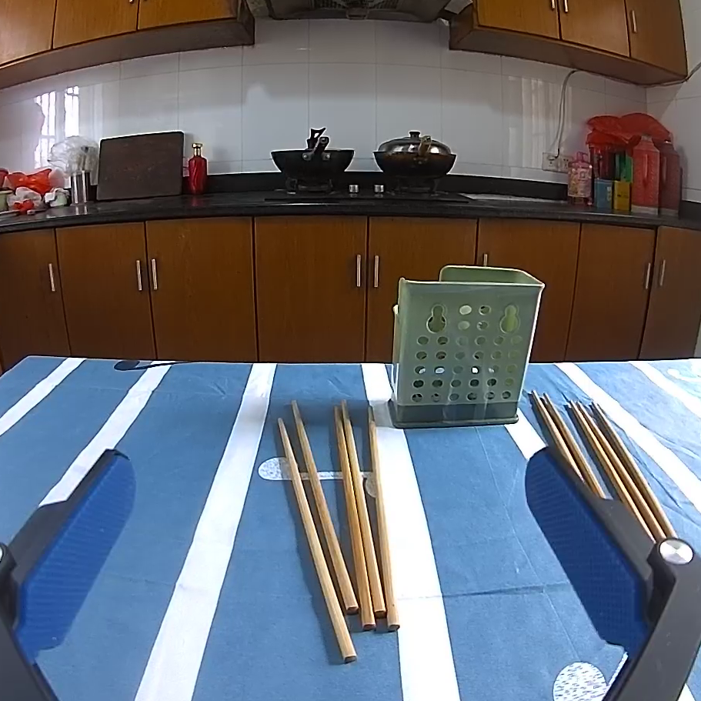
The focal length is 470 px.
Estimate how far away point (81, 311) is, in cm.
159.5
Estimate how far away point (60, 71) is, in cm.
179.5
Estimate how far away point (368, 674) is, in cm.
19.2
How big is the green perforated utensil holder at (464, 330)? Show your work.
Physical span ≈ 15.5 cm
Edges: (463, 424), (470, 266)
Span in pixels = sqrt((470 - 463)^2 + (424 - 266)^2) = 158 px
